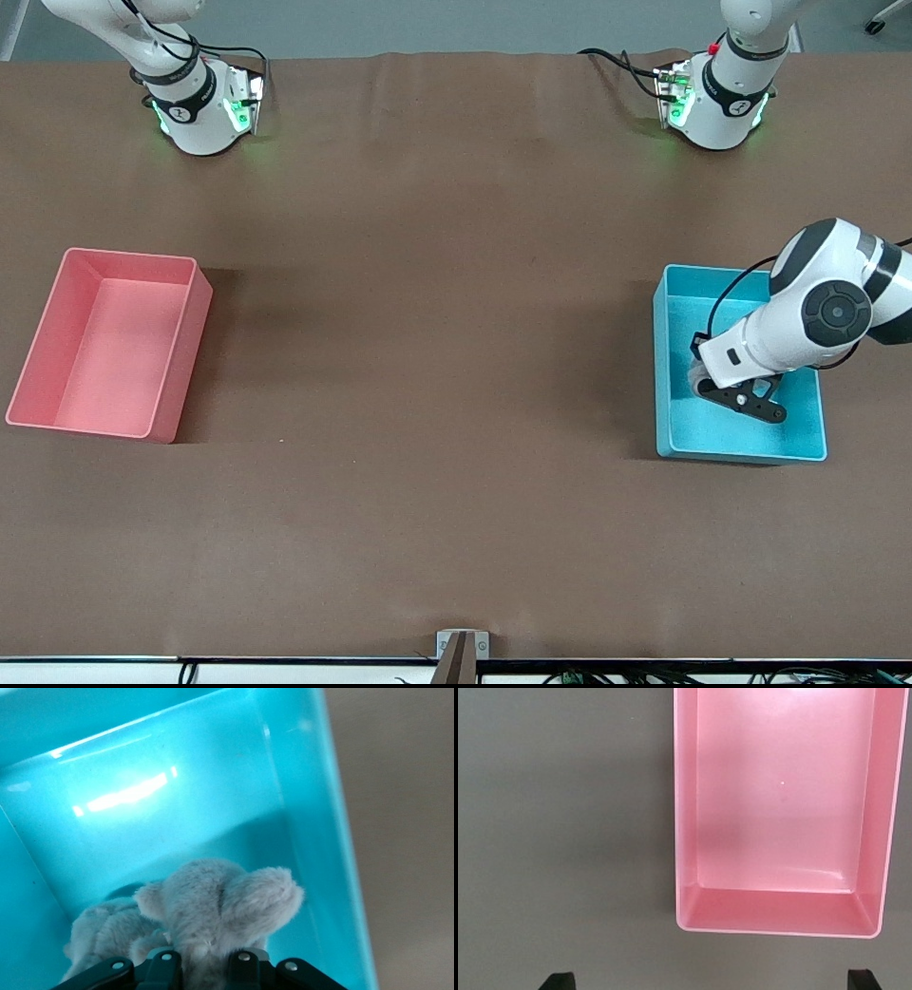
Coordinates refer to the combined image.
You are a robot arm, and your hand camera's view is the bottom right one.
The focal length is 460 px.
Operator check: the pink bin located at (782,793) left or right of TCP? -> Easy: right.
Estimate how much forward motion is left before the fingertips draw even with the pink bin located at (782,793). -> The pink bin located at (782,793) is 17.4 inches ahead.
